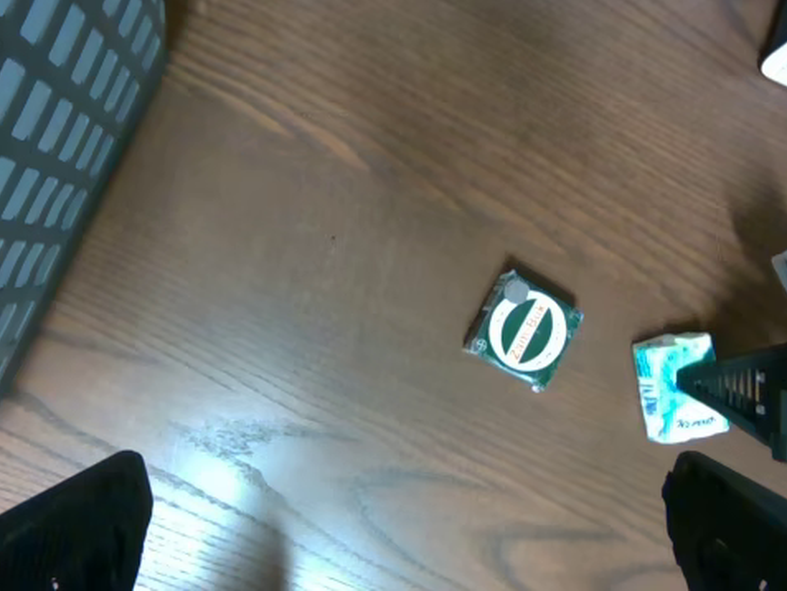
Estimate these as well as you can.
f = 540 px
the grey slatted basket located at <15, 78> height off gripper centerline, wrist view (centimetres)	up 6
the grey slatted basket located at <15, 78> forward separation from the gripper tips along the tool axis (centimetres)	16
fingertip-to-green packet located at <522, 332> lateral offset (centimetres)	right 8
